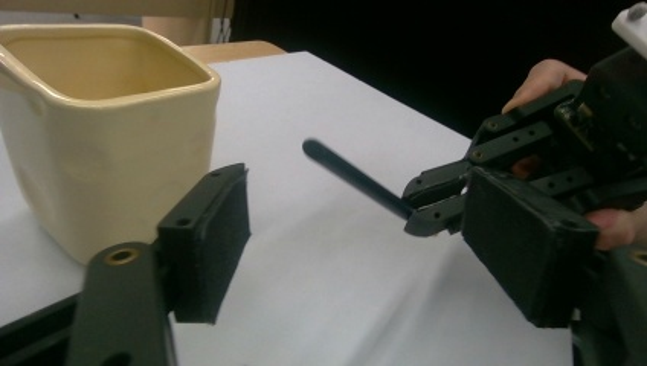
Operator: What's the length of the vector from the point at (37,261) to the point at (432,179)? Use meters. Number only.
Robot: 0.223
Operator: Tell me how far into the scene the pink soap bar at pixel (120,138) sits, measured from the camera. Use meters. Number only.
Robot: not in view
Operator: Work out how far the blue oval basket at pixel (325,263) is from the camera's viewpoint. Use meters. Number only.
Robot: not in the image
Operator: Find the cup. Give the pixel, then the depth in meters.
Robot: (107,145), 0.141 meters
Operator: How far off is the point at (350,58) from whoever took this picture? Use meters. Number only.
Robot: 1.240
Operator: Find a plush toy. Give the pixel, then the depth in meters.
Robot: not in this picture
